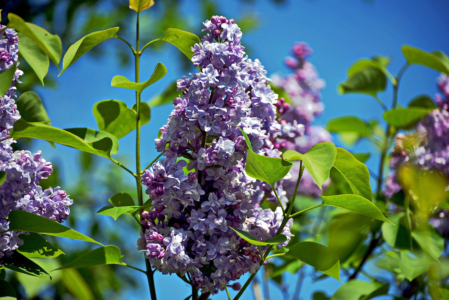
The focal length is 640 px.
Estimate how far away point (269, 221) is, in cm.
51.0
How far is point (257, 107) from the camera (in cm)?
52.9
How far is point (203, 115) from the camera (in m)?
0.469
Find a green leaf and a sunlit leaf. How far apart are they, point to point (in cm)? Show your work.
Green leaf: at (69, 137), depth ≈ 43.9 cm
Sunlit leaf: at (43, 226), depth ≈ 45.2 cm
Gap in the image plane ≈ 6.6 cm
Depth gap = 45.2 - 43.9 = 1.3 cm
Distance = √(gap in the image plane² + depth gap²) = √(6.6² + 1.3²) = 6.7 cm
